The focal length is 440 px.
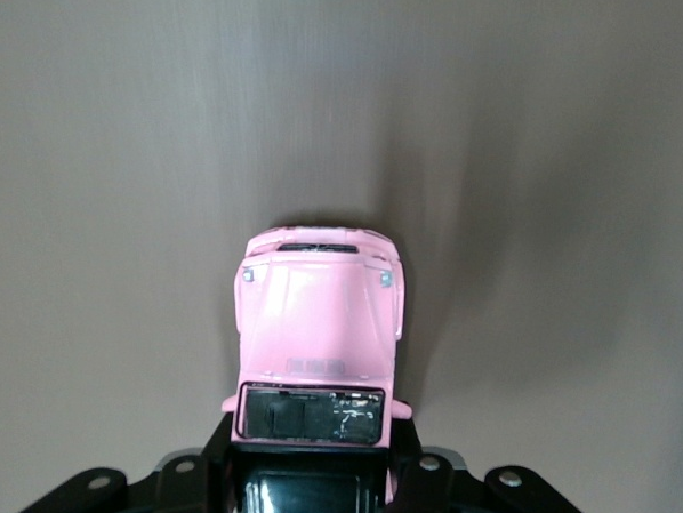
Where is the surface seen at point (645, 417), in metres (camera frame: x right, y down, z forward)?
(0.117, 0.062, 0.168)

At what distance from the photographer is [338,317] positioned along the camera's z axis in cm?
12.6

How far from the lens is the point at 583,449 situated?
6.84 inches

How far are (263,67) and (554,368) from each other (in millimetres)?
146

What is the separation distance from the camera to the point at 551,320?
0.516ft

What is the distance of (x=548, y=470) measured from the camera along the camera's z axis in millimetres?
178

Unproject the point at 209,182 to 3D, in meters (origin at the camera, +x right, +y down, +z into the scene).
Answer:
(-0.044, -0.025, 0.148)

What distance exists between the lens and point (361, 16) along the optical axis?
0.13 m

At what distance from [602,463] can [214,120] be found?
0.644 ft

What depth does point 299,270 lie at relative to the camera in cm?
12.5

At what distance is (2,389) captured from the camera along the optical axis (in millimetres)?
178

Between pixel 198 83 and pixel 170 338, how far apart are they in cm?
9.2

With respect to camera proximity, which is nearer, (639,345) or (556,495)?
(556,495)

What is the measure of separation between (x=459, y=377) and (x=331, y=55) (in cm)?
12.1

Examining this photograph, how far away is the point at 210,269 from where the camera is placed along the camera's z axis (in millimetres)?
158

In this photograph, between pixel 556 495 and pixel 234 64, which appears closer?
pixel 556 495

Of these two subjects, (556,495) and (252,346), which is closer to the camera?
(556,495)

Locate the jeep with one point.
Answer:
[315, 321]
